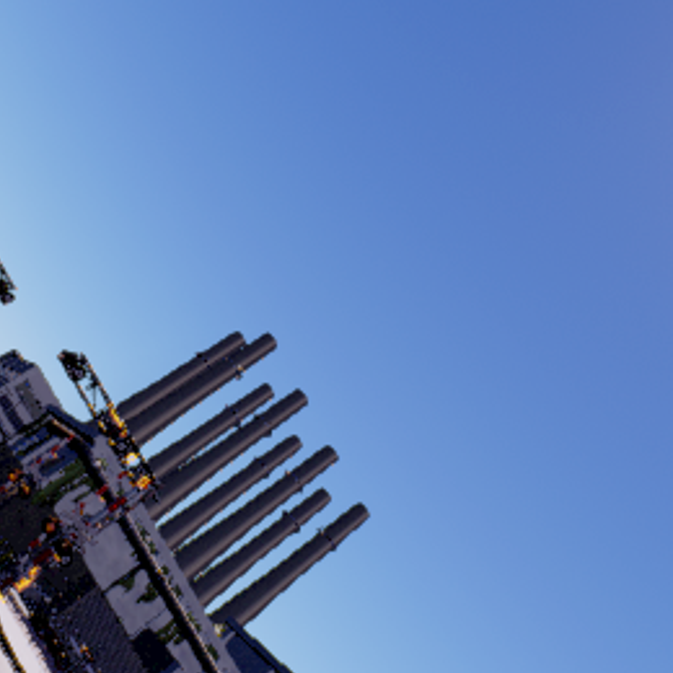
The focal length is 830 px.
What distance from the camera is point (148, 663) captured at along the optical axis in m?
61.0

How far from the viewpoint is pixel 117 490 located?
6455 centimetres

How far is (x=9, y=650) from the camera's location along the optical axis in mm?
29599

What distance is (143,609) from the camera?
6568 centimetres

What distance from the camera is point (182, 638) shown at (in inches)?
2649

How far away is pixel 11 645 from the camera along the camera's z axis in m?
29.9

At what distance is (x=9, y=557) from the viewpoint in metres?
50.2
